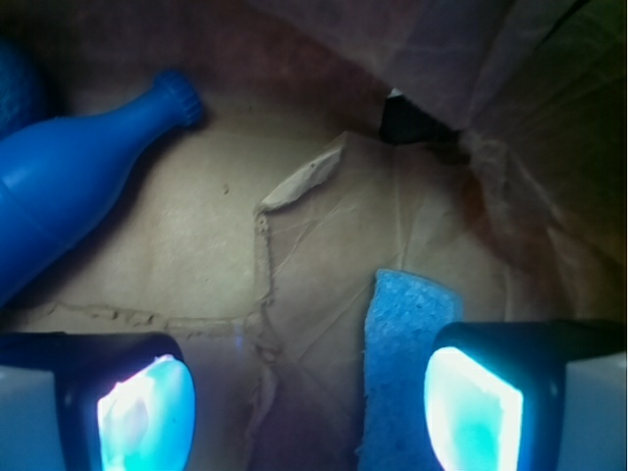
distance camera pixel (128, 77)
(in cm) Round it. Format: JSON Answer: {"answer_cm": 10}
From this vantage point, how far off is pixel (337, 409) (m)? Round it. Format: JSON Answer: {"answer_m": 0.10}
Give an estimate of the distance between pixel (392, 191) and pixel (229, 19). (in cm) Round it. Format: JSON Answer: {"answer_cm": 8}
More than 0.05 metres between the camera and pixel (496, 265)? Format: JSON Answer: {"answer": true}
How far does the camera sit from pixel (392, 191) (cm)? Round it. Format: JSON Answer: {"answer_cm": 11}
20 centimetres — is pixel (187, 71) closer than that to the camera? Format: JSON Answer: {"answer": true}
